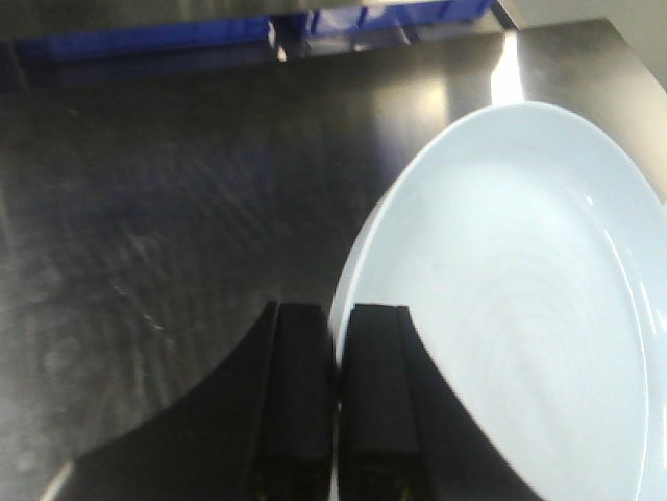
Weighing the point at (222, 90) against the point at (295, 296) for camera distance, the nearer is the point at (295, 296).
The point at (131, 395) is at a depth of 250 mm.
The point at (62, 28) is at a depth of 370 mm.
The range from the camera to the point at (356, 363) is 92 mm.
Measured point to point, the point at (131, 395) and the point at (295, 296) are 97 mm apart.
Relative to the camera, the point at (335, 100) sits at a depth of 377 mm.
The point at (558, 113) appears at a camera distance of 167 mm.
